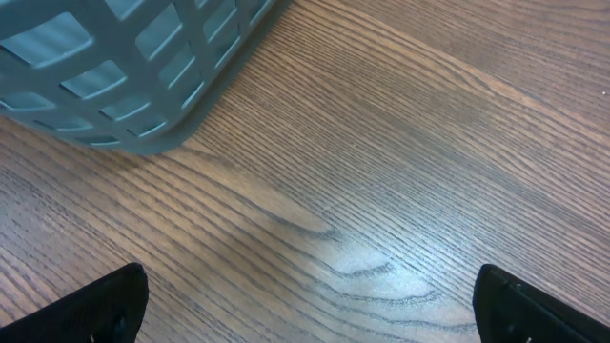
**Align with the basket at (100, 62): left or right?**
Left.

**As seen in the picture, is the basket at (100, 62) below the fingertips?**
No.

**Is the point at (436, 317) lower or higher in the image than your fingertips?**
Lower.

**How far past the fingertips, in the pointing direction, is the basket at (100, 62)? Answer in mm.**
41 mm.

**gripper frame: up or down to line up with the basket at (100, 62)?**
Up.

